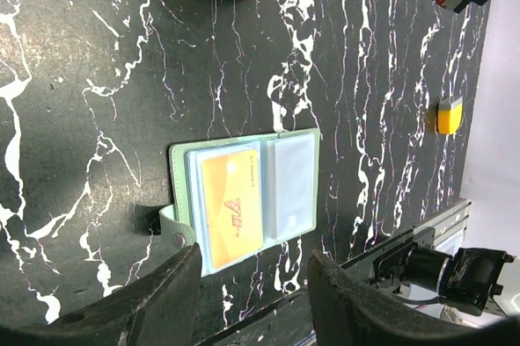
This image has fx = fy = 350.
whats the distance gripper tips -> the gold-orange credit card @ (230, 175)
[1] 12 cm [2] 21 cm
1
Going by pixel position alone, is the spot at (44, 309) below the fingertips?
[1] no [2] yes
2
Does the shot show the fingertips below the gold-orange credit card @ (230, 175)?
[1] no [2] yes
2
